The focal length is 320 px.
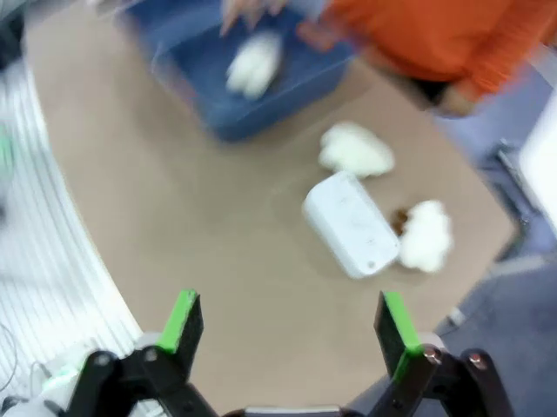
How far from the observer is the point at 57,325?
490 millimetres

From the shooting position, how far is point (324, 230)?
1.353 ft

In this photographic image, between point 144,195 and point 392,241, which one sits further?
point 144,195

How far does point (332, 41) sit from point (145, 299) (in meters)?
0.501

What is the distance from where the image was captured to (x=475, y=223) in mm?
462

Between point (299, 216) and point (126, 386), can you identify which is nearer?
point (126, 386)

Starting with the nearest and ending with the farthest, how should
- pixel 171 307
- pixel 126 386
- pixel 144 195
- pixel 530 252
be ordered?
pixel 126 386
pixel 171 307
pixel 144 195
pixel 530 252

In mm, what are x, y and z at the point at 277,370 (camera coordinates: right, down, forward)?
(-3, 203, 376)

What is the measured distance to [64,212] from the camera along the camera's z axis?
21.99 inches

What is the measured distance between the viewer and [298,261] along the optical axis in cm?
41.9

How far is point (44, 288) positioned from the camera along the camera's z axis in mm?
506

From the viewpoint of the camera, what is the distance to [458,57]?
1.584 ft

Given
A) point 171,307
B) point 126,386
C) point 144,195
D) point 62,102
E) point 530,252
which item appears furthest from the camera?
point 530,252

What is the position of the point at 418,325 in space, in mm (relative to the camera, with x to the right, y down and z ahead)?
(201, 160, 407)

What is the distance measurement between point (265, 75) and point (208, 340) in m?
0.390

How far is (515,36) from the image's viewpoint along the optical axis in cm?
37.0

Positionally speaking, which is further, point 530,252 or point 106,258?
point 530,252

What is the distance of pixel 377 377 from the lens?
0.382 m

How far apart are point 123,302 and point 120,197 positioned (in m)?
0.152

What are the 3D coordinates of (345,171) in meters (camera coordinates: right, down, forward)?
(0.095, -0.061, 0.438)

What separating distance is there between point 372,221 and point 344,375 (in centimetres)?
21.2

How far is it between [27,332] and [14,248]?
190 mm

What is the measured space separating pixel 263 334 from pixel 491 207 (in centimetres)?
44.2
